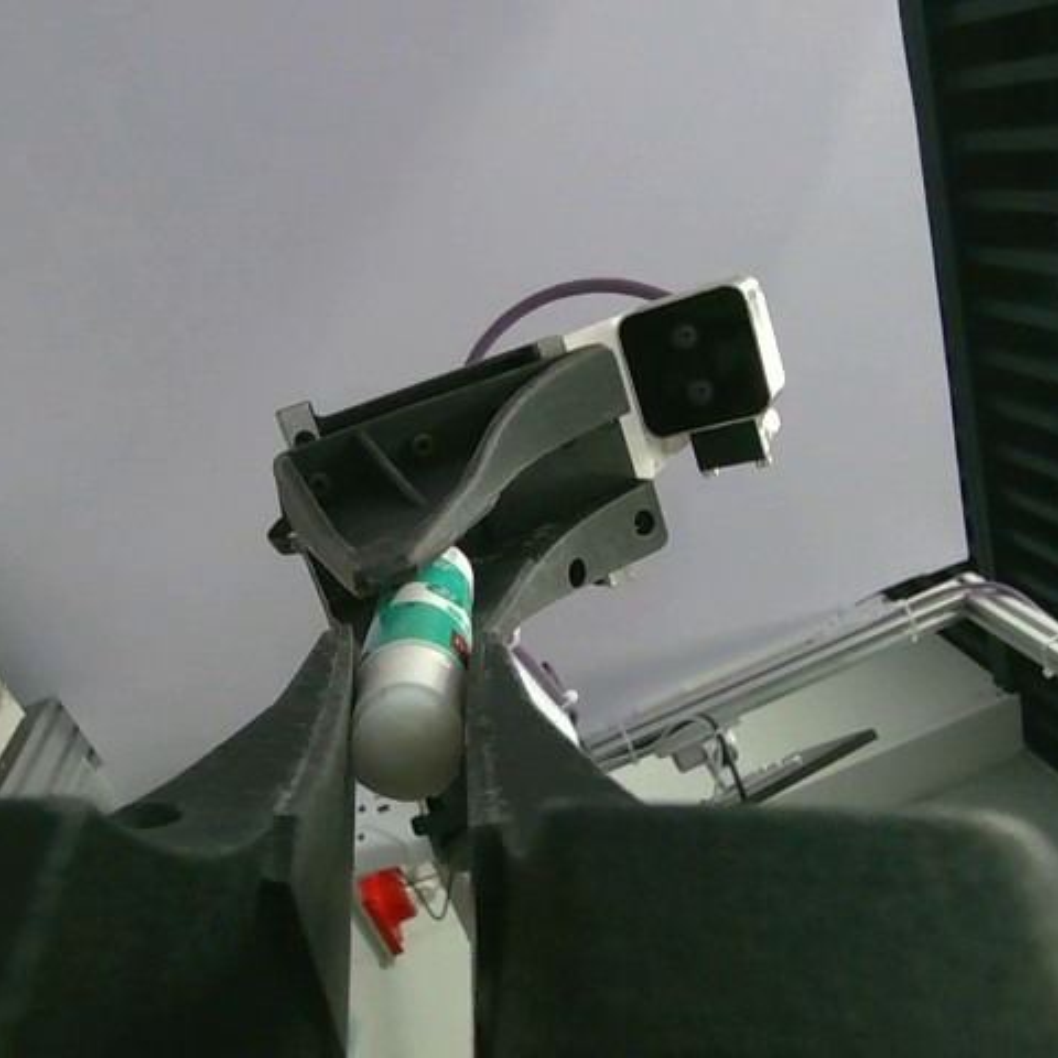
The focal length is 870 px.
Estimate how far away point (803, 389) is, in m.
0.82
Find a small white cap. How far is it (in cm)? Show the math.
Pixel: (408, 728)
Edges: (406, 684), (406, 801)
Span in the image = 801 − 684 = 117 px
Real span ≈ 1.7 cm
Depth = focal length × real span / span in the image = 870 × 1.7 / 117 = 12.6 cm
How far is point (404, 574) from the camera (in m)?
0.16
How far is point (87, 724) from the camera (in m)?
0.87
